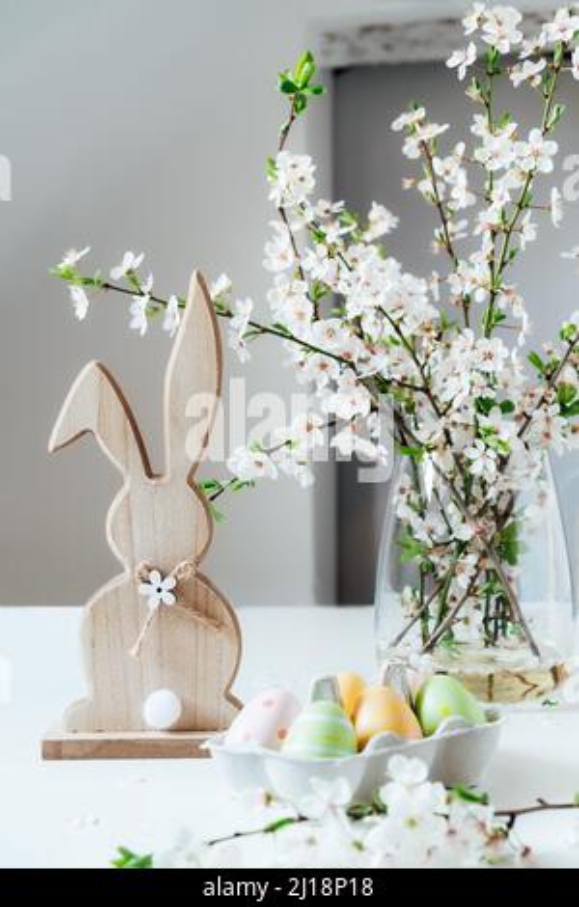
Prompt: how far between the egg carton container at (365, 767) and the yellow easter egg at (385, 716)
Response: The egg carton container at (365, 767) and the yellow easter egg at (385, 716) sit about 0.05 metres from each other.

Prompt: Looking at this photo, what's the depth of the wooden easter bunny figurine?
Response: The estimated depth of the wooden easter bunny figurine from the camera is 1.22 metres.

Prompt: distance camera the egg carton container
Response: The egg carton container appears at a camera distance of 1.04 metres.

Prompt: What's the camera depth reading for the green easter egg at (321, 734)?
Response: Relative to the camera, the green easter egg at (321, 734) sits at a depth of 1.05 metres.

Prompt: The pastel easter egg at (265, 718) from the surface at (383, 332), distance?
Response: The pastel easter egg at (265, 718) and the surface at (383, 332) sit about 0.31 metres from each other.

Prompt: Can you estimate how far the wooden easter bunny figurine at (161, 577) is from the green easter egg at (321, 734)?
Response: In the real scene, the green easter egg at (321, 734) and the wooden easter bunny figurine at (161, 577) are separated by 0.21 metres, point to point.

